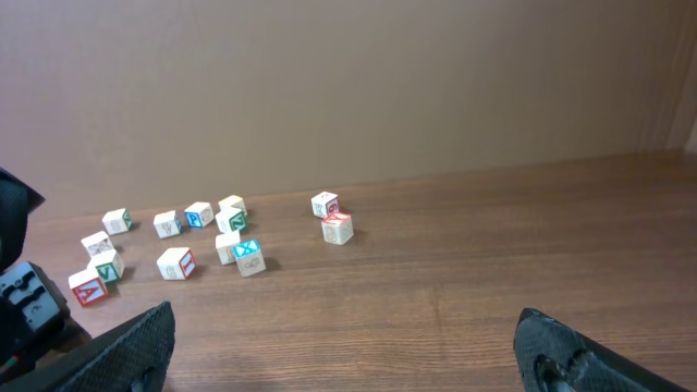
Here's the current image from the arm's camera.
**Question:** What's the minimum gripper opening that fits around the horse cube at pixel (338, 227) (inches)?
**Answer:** 1.5 inches

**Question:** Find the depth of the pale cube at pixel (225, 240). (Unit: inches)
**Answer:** 18.1 inches

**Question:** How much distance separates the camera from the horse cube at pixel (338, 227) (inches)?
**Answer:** 18.0 inches

